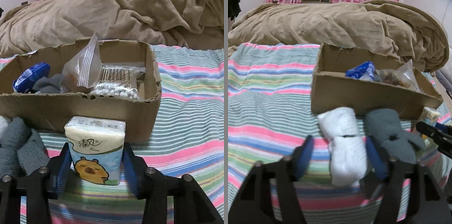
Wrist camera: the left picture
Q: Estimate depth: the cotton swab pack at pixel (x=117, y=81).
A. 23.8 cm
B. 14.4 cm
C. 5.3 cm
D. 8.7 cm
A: B. 14.4 cm
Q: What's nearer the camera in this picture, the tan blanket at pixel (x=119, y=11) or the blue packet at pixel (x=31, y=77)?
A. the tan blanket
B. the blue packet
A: B. the blue packet
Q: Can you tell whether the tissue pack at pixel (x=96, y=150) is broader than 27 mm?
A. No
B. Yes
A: B. Yes
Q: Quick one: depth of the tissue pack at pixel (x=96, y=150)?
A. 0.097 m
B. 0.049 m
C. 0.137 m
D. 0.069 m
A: A. 0.097 m
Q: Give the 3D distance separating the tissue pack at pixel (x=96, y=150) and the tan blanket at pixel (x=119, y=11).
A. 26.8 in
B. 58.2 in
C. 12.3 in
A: C. 12.3 in
